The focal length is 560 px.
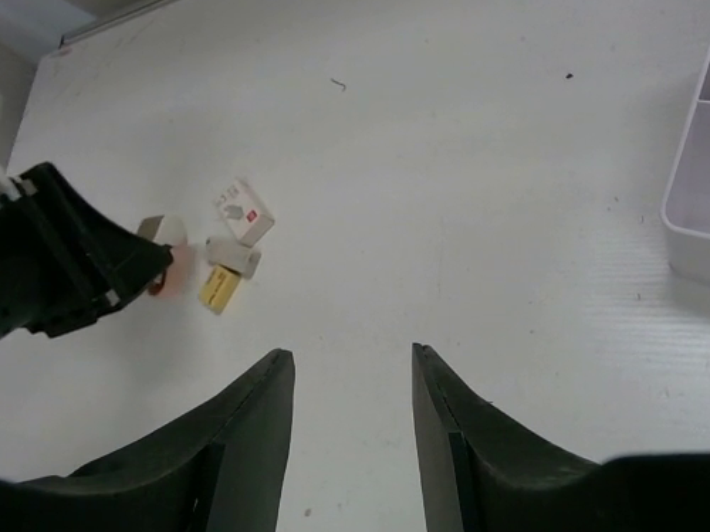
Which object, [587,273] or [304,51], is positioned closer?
[587,273]

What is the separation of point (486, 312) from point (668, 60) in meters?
0.18

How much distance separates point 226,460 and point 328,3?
49.1 cm

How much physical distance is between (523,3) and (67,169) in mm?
514

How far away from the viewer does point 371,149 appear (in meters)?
0.42

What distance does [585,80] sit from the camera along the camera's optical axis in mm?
350

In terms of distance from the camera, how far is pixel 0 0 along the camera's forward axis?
76.4 cm

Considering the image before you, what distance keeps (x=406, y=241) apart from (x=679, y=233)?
0.18 meters

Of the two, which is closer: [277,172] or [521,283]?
[521,283]

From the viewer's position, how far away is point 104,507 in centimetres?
4.6

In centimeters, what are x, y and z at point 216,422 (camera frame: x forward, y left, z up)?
(9.3, 2.3, -2.6)

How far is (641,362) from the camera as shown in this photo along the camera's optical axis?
28.6 centimetres

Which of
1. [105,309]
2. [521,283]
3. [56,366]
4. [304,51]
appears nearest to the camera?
[521,283]

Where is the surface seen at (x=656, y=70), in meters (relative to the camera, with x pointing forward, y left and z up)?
(0.329, -0.179, 0.116)

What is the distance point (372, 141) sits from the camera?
425 millimetres

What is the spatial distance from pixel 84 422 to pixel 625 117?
492 millimetres

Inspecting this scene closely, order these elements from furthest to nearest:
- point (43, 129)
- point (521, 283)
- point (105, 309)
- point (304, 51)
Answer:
1. point (43, 129)
2. point (304, 51)
3. point (105, 309)
4. point (521, 283)

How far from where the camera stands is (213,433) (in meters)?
0.09

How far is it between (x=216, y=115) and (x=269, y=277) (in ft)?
0.61

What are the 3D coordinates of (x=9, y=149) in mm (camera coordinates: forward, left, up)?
(782, 473, 159)

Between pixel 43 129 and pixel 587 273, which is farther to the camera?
pixel 43 129

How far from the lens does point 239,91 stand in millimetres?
525

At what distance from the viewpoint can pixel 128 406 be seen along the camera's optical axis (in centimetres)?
47.6
